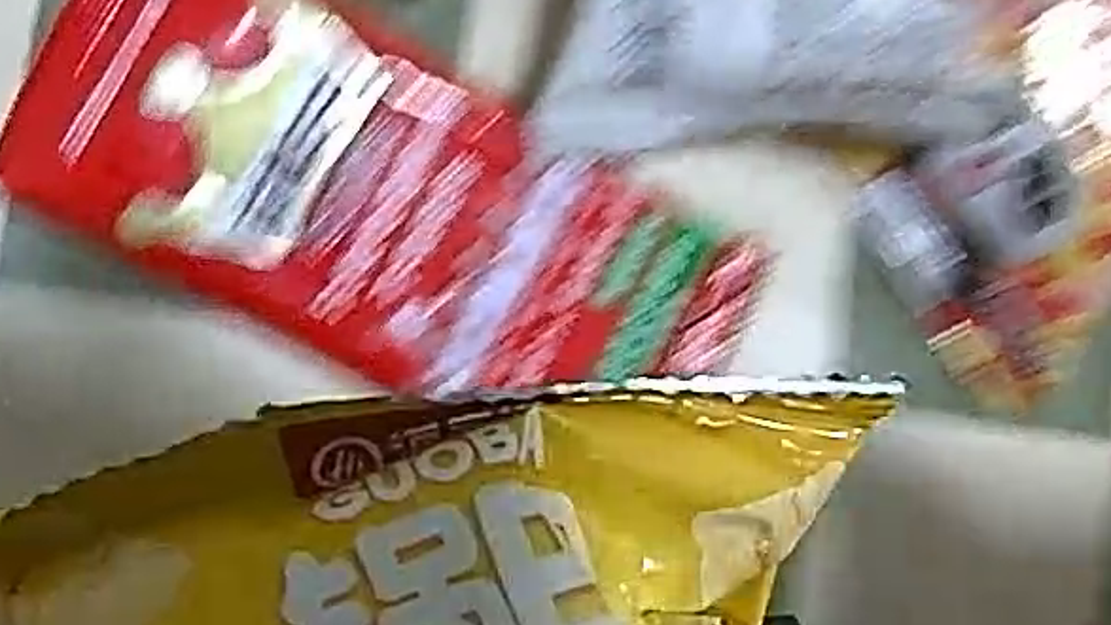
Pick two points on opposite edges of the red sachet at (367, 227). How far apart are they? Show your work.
Real span ≈ 4.5 cm
Edges: (298, 344), (457, 79)
Span in pixels = sqrt((457 - 298)^2 + (344 - 79)^2) = 309 px
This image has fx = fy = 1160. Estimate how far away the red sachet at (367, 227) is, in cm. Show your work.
Depth = focal length * real span / span in pixels = 1160 * 4.5 / 309 = 16.9 cm
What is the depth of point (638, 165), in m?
0.179
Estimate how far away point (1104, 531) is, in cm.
18.6
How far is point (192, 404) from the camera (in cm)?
16.5
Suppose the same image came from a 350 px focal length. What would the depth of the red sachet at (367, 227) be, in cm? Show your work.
Depth = focal length * real span / span in pixels = 350 * 4.5 / 309 = 5.1 cm
